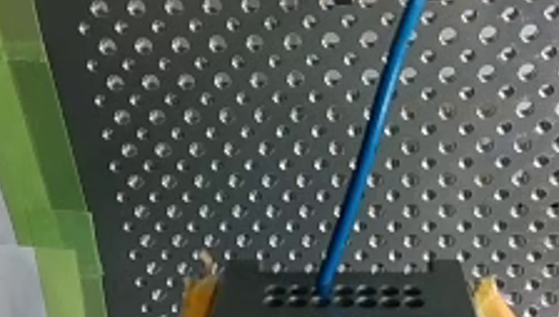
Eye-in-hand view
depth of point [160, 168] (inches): 17
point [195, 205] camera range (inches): 17
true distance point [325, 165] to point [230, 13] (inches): 4
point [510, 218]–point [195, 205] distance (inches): 7
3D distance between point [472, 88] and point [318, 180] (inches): 4
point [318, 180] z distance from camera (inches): 17
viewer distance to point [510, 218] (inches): 16
